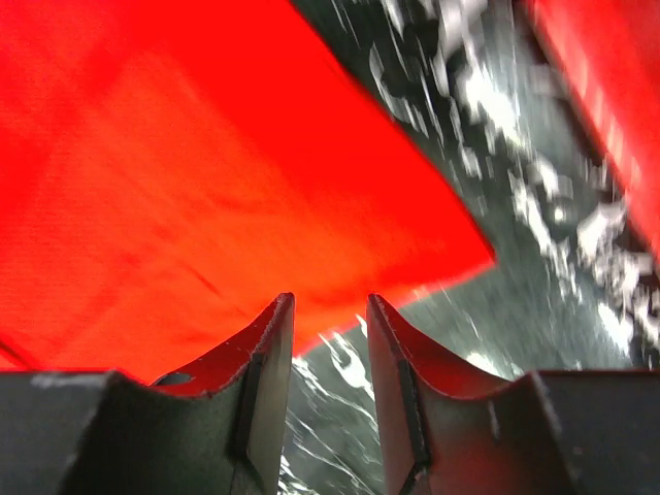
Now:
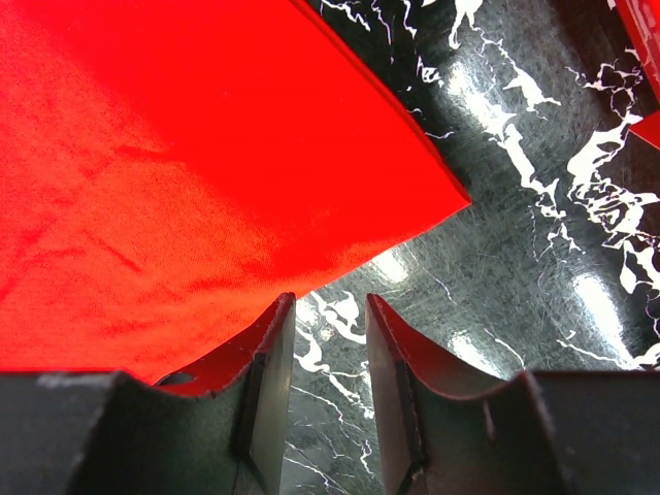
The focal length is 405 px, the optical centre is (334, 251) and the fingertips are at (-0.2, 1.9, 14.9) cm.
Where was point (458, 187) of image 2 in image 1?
[484, 242]
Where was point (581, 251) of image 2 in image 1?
[587, 306]
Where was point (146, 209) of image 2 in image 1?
[231, 246]
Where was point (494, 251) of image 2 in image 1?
[516, 300]
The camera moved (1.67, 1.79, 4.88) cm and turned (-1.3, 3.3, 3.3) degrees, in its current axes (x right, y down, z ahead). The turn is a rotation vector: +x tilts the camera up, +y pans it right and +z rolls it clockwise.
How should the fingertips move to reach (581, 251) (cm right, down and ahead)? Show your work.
In image 1: (587, 306)
Lens distortion: small
Without the rotation = (587, 306) rotated by (1.3, -3.3, -3.3) degrees = (557, 282)
Parallax in y = 282 − 251 = 31 px
Pixels from centre = 282 − 251 = 31 px
Depth = (focal length × move down − pixels from centre × move ahead) / parallax = (405 × 1.79 − 31 × 4.88) / 31 = (724.95 − 151.28) / 31 = 573.67 / 31 = 18.5 cm
Right of the camera = (x − centre x) × depth / focal length = (581 − 334) × 18.5 / 405 = 11.3 cm
Down from the camera = (y − centre y) × depth / focal length = (251 − 251) × 18.5 / 405 = 0.0 cm
From the fingertips = (right, down, depth) − fingertips = (11.3, 0.0, 18.5) − (-0.2, 1.9, 14.9) = (11.5, -1.9, 3.6) cm
Would the fingertips close on that exact spot? no
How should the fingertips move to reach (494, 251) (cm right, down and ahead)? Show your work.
In image 1: (516, 300)
Lens distortion: small
Without the rotation = (516, 300) rotated by (1.3, -3.3, -3.3) degrees = (490, 280)
Parallax in y = 280 − 251 = 29 px
Pixels from centre = 280 − 251 = 29 px
Depth = (focal length × move down − pixels from centre × move ahead) / parallax = (405 × 1.79 − 29 × 4.88) / 29 = (724.95 − 141.52) / 29 = 583.43 / 29 = 20.1 cm
Right of the camera = (x − centre x) × depth / focal length = (494 − 334) × 20.1 / 405 = 7.9 cm
Down from the camera = (y − centre y) × depth / focal length = (251 − 251) × 20.1 / 405 = 0.0 cm
From the fingertips = (right, down, depth) − fingertips = (7.9, 0.0, 20.1) − (-0.2, 1.9, 14.9) = (8.1, -1.9, 5.2) cm
Would the fingertips close on that exact spot? no
